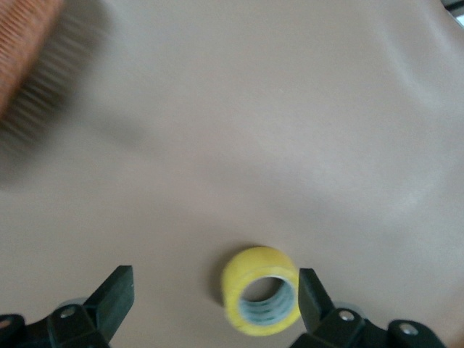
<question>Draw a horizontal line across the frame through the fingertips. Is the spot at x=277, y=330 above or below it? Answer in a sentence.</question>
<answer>In the frame, the spot at x=277, y=330 is below the fingertips.</answer>
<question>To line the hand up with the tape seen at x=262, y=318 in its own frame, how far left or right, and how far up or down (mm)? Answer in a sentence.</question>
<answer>The sideways and vertical offset from the gripper's axis to the tape seen at x=262, y=318 is 48 mm right and 150 mm down.</answer>
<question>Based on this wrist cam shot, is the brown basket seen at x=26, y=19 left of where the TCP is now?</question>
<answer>yes</answer>
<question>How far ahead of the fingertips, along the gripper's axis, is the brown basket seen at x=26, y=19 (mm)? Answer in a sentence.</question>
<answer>Moving straight along its axis, the tool tip reaches the level of the brown basket seen at x=26, y=19 after 87 mm.</answer>
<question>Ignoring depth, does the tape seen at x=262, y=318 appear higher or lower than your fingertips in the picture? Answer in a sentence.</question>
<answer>In the picture, the tape seen at x=262, y=318 appears lower than the fingertips.</answer>
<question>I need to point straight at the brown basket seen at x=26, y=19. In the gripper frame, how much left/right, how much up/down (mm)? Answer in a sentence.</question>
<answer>The alignment correction needed for the brown basket seen at x=26, y=19 in the tool frame is 165 mm left and 188 mm up.</answer>
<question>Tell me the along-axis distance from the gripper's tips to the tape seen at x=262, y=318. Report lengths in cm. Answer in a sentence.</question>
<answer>To be level with the tape seen at x=262, y=318, the gripper must still advance 20.5 cm.</answer>
